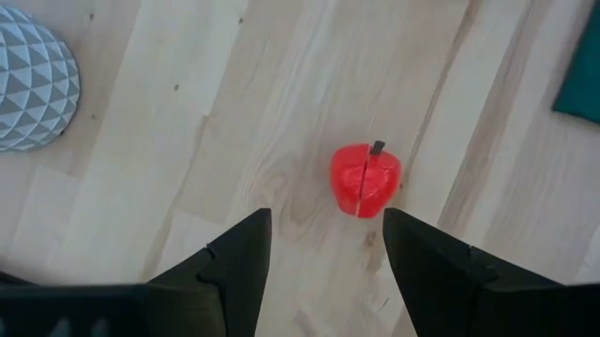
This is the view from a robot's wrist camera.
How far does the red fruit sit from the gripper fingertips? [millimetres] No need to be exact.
approx. 127 mm
